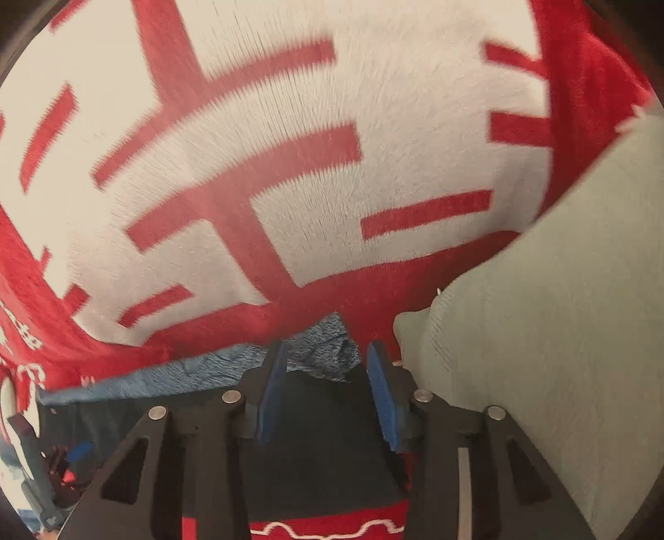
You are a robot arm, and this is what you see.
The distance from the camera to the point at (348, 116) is 9 cm.
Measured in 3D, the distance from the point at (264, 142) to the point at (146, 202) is 7 cm.
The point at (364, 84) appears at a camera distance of 8 cm.
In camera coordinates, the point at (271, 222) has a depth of 13 cm.
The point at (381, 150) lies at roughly 11 cm from the camera.
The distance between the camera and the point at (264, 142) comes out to 10 cm.
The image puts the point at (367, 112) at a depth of 9 cm.
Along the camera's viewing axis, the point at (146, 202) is 10 cm out.
